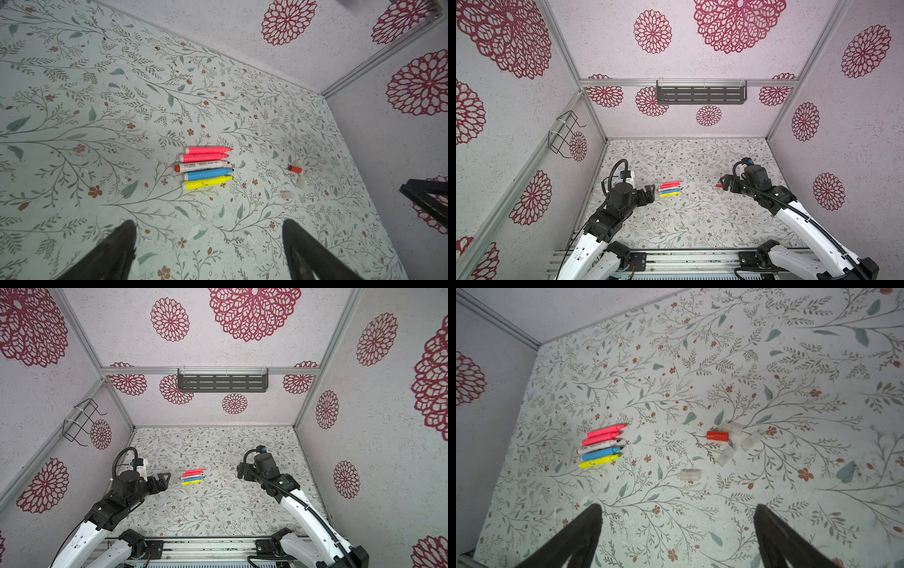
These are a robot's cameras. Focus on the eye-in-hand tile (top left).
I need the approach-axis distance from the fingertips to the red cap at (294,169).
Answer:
roughly 306mm
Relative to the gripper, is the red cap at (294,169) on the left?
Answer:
no
